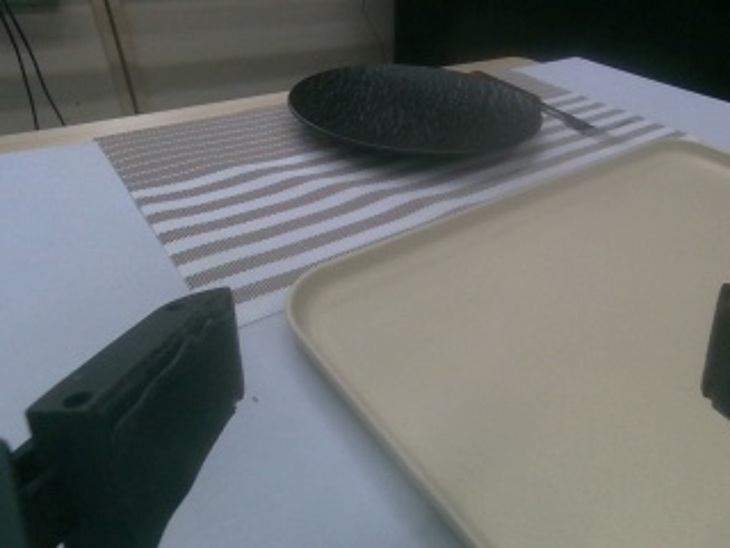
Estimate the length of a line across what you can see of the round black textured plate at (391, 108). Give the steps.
Actual span ≈ 20.5 cm
Edge pixels: (288, 98), (538, 121)
Span in pixels = √((538 − 288)² + (121 − 98)²) = 251 px
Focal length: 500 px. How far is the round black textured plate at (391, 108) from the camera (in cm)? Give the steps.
Depth = focal length × actual span ÷ span in pixels = 500 × 20.5 ÷ 251 = 40.8 cm
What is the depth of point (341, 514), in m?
0.159
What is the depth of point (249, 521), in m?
0.155
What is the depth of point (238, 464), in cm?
17.1
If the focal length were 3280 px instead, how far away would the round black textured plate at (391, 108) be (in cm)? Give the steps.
Depth = focal length × actual span ÷ span in pixels = 3280 × 20.5 ÷ 251 = 267.9 cm
